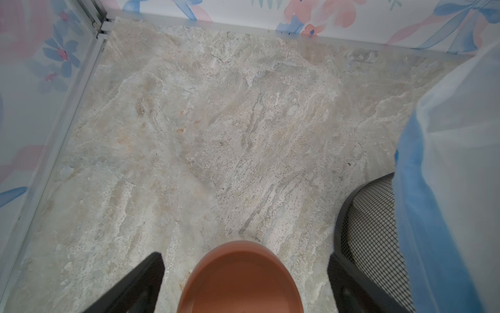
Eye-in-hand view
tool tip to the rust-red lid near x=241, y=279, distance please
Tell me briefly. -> The separation between the fingertips and the rust-red lid near x=241, y=279 measures 2.6cm.
